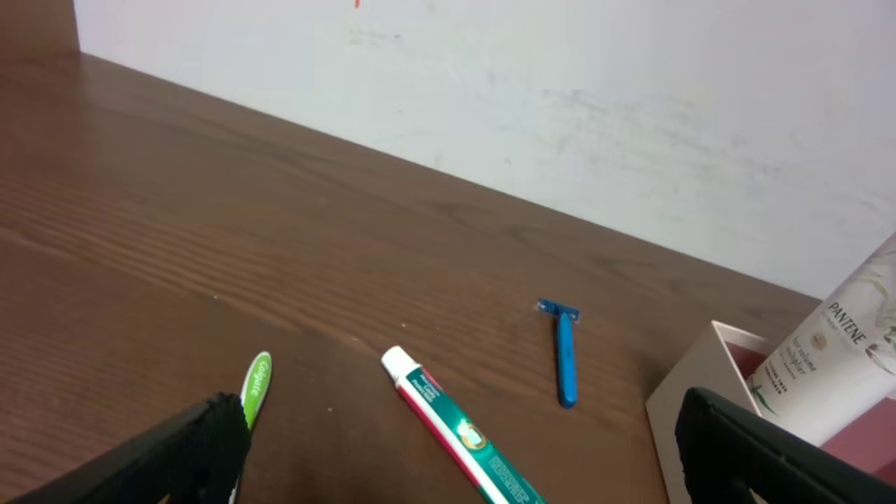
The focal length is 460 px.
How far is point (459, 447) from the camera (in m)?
0.261
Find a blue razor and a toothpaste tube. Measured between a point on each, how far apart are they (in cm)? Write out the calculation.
Blue razor: at (567, 314), depth: about 40.3 cm
Toothpaste tube: at (493, 475), depth: about 25.2 cm
Gap across the image: about 10.6 cm
Depth gap = 40.3 - 25.2 = 15.1 cm
Distance = sqrt(gap across the image^2 + depth gap^2) = sqrt(10.6^2 + 15.1^2) = 18.4 cm
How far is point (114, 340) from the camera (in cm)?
26.7
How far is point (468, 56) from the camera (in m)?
0.538
